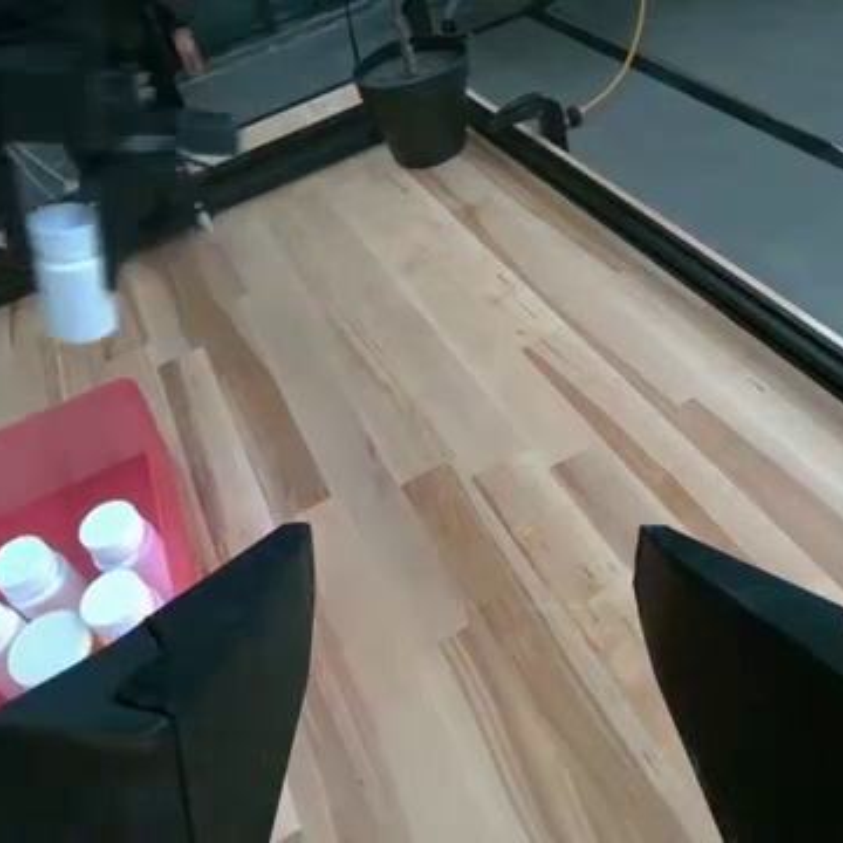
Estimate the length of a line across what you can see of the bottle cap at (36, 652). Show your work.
Actual size ≈ 4.6 cm
Opposite edges: (9, 669), (83, 624)
Size in the image = √((83 - 9)² + (669 - 624)²) = 87 px
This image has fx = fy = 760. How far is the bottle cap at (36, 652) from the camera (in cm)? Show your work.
Depth = focal length · actual size / size in the image = 760 · 4.6 / 87 = 40.2 cm
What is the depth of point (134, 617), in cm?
41.7
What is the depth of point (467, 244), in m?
0.696
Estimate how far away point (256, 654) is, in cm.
7.8
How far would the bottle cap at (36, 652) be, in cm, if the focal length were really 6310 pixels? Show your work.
Depth = focal length · actual size / size in the image = 6310 · 4.6 / 87 = 333.6 cm
